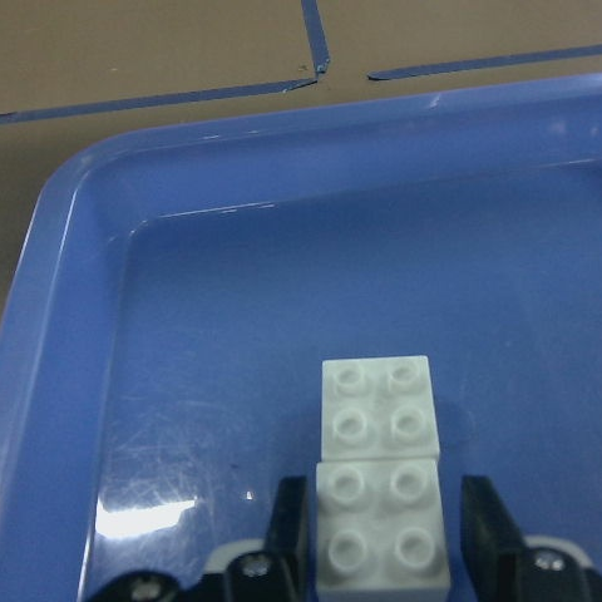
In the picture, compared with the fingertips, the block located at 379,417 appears higher.
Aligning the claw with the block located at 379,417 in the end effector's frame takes 0.1 cm to the left and 2.4 cm up.
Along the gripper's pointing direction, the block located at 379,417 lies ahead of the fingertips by 0.8 cm.
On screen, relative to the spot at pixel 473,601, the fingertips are higher.
